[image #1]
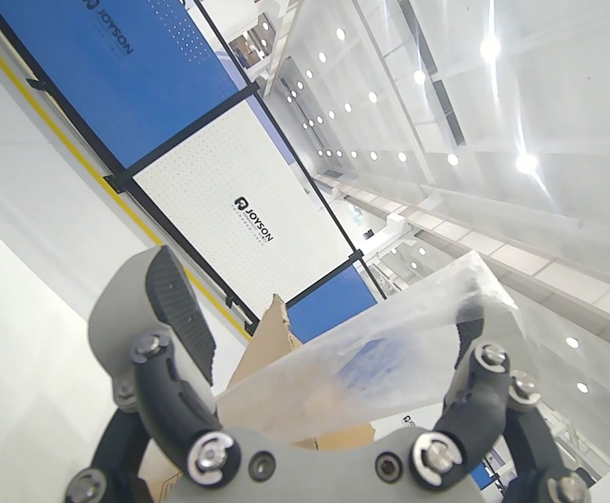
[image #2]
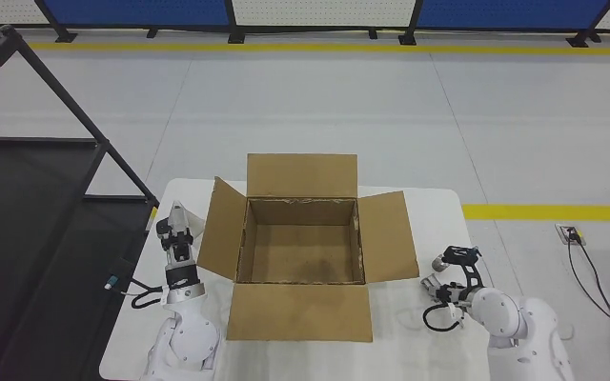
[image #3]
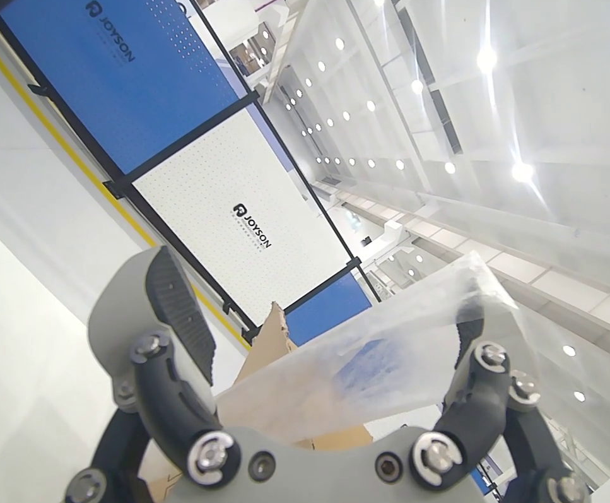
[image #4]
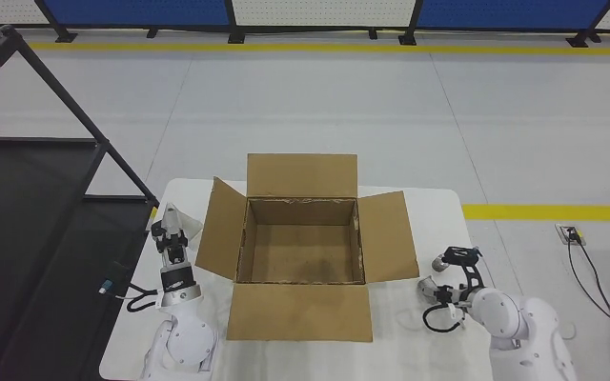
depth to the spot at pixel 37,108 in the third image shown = 5.9ft
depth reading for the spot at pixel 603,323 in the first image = 22.9ft
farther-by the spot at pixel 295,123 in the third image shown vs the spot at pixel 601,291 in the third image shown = 22.0ft
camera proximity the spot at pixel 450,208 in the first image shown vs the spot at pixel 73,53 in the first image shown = the spot at pixel 73,53 in the first image shown
